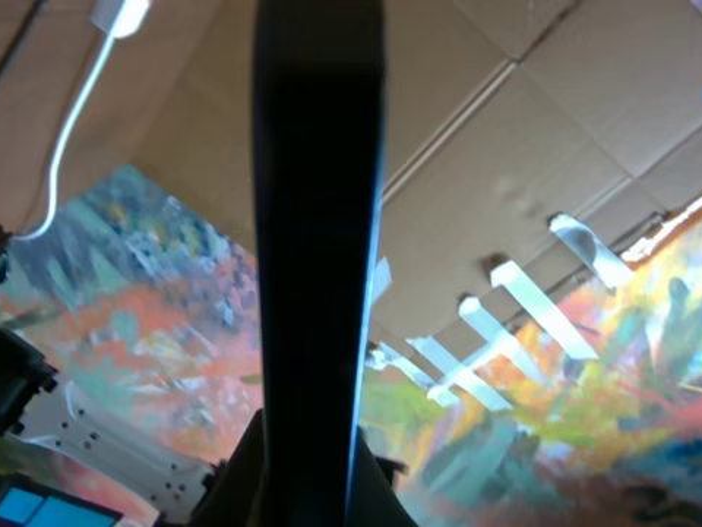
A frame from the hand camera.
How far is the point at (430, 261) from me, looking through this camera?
1.001 m.
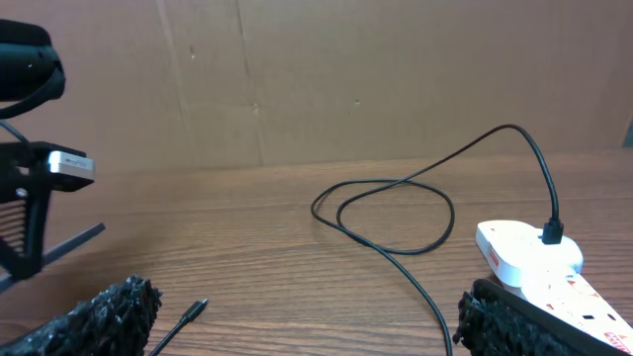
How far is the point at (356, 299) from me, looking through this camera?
0.324 m.
